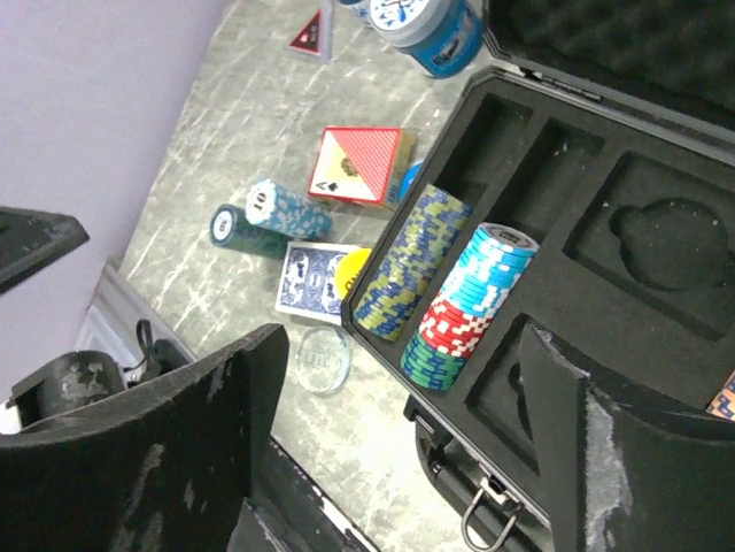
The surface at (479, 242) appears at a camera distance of 11.4 in.
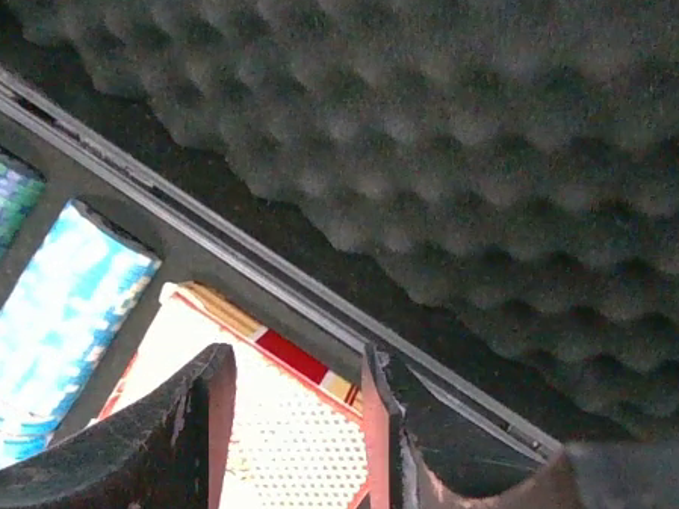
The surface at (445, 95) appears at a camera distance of 7.1 in.
